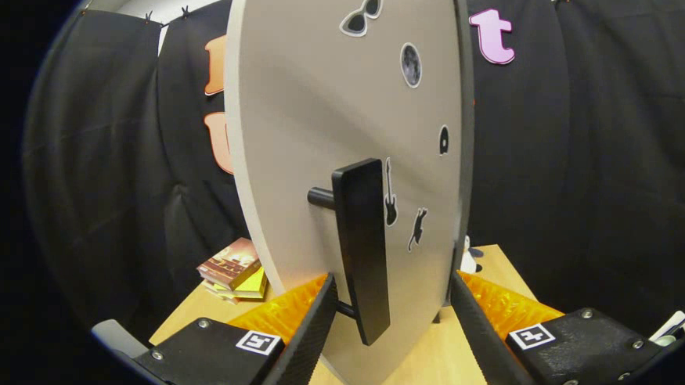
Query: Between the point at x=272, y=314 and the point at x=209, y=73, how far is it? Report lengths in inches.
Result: 46.6in
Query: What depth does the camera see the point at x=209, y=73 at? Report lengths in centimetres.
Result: 91.2cm
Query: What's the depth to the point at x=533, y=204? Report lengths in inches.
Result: 35.2in
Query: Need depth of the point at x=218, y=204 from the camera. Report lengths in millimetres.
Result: 1151mm
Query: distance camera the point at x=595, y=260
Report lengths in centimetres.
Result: 67.8cm
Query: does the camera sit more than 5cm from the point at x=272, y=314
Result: Yes
